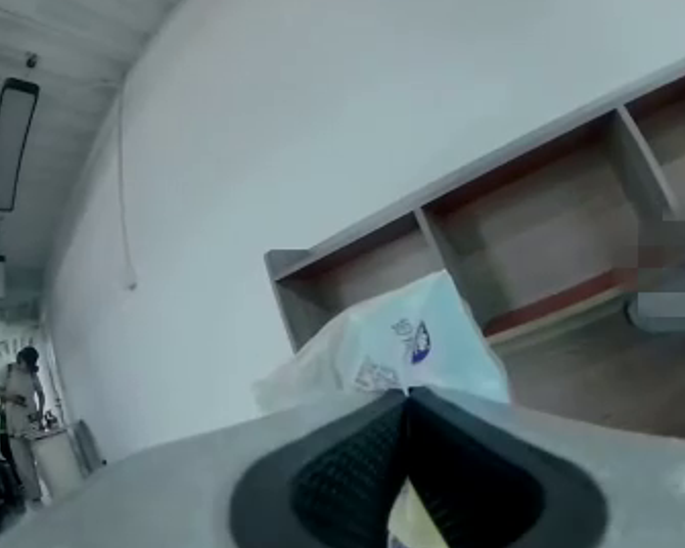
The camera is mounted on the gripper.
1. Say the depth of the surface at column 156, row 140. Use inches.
45.6 in.
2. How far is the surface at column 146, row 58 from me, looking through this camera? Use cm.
Close to 131.3 cm.
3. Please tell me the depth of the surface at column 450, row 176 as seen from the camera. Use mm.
It's 511 mm away.
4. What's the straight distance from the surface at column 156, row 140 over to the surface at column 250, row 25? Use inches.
The distance is about 24.3 in.
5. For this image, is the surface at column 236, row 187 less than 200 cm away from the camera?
yep
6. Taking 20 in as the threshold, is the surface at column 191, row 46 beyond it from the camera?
yep
